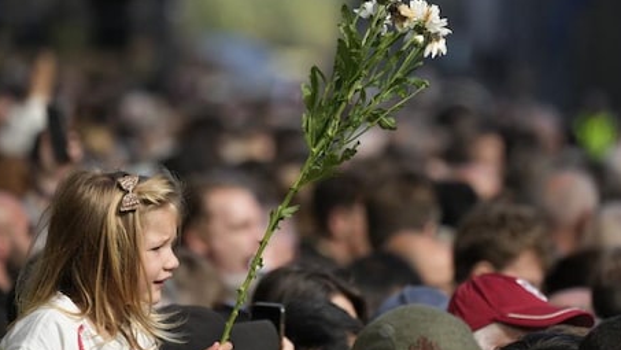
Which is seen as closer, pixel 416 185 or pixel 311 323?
pixel 311 323

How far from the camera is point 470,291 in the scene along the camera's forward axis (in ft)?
45.4

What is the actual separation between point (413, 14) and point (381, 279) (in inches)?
283

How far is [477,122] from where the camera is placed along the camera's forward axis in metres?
40.3

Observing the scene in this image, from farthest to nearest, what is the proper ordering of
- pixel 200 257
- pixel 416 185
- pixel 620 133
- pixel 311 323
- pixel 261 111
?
pixel 261 111, pixel 620 133, pixel 416 185, pixel 200 257, pixel 311 323

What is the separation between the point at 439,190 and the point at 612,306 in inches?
381

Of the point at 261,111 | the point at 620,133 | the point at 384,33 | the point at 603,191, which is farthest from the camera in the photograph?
the point at 261,111

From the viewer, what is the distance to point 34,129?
1060 inches

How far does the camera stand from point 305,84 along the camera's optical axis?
437 inches

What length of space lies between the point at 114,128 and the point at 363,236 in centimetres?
1794

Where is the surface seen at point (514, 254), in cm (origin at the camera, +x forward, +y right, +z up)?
(1728, 91, -35)

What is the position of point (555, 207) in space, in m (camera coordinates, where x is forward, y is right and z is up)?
(24.41, 1.54, -0.21)

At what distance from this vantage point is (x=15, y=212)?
1812 cm

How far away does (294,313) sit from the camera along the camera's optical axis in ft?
44.3

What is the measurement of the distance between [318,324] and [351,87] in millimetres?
2759

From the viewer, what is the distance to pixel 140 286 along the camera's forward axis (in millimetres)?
10692

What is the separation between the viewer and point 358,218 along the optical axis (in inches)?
890

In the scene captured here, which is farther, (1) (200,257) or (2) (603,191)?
(2) (603,191)

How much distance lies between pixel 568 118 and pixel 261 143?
38101 mm

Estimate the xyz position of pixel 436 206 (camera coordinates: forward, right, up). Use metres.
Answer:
(23.55, 0.76, -0.19)

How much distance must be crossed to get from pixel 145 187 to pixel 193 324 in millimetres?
1495

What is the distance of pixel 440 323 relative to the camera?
36.8ft

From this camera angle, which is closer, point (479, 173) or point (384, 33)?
point (384, 33)
